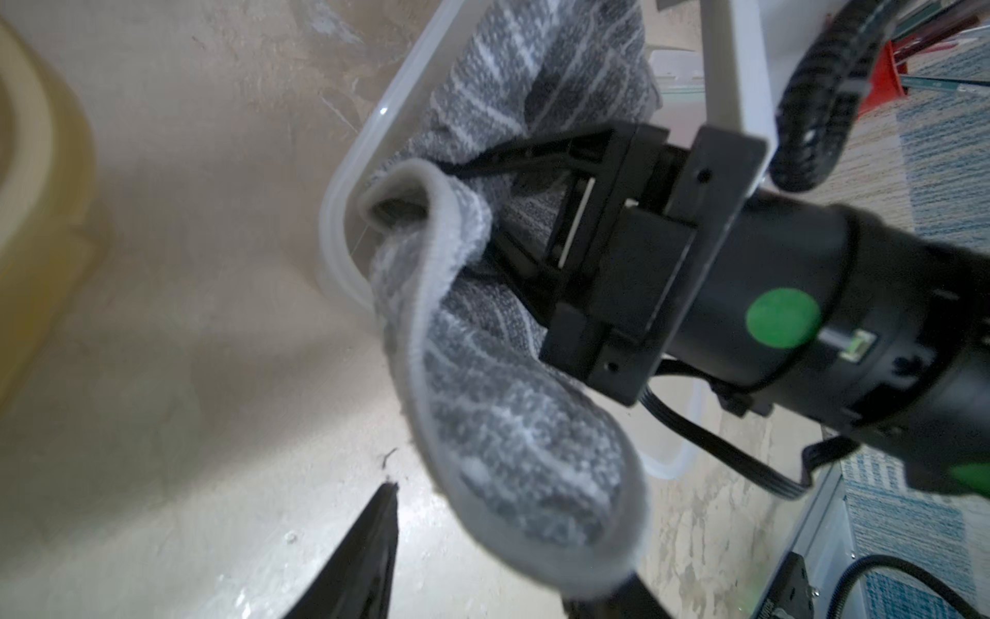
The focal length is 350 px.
Operator: From the camera's view, does the grey patterned cloth at (568, 473) sit to the right or to the left of the green seal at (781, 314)? Return JSON.
Robot: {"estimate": "left"}
Operator: Which vertical direction in the image leads the gripper away from the green seal? Return JSON.
Robot: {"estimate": "down"}
Operator: To land on the grey patterned cloth at (568, 473), should the green seal move up or down on screen? Return JSON.
Robot: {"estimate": "down"}
